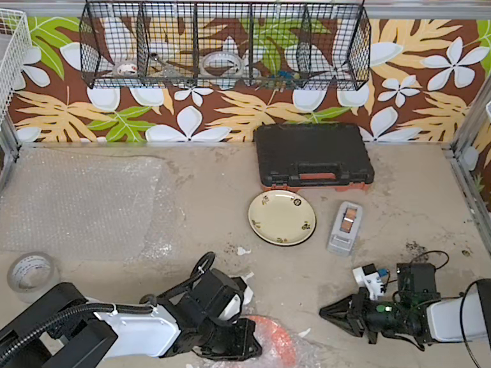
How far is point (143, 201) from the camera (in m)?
1.074
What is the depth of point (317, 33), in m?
0.981
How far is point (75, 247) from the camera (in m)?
1.019
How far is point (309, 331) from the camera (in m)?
0.918
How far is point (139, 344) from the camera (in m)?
0.590
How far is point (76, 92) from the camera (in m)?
1.142
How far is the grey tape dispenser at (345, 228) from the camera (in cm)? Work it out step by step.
Edge pixels: (337, 254), (353, 202)
Physical size ≈ 12.3 cm
Size in pixels = √((353 - 337)² + (254 - 202)²) = 54 px
Focal length ≈ 470 px
Depth = focal length · physical size / size in pixels = 470 · 12.3 / 54 = 107.1 cm
